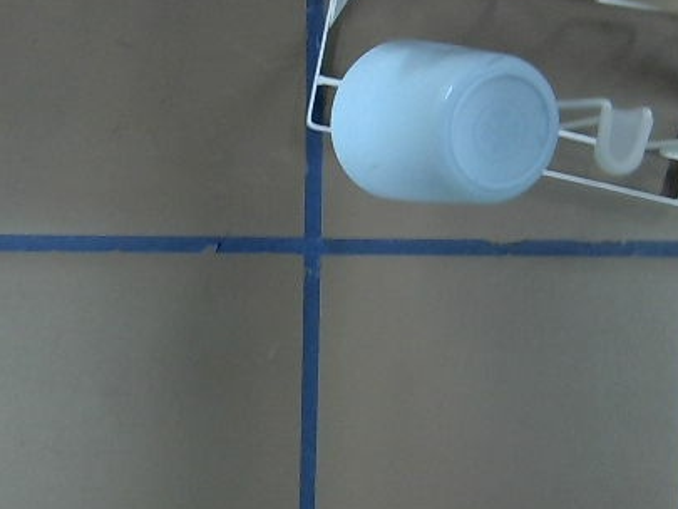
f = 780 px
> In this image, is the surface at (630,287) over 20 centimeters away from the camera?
yes
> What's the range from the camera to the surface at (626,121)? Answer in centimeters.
31.3 centimeters
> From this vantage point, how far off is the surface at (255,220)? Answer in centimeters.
45.6 centimeters
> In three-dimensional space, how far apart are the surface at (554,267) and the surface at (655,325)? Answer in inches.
2.9 inches
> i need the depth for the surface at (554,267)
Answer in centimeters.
47.9 centimeters
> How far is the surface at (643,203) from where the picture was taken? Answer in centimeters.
48.1 centimeters
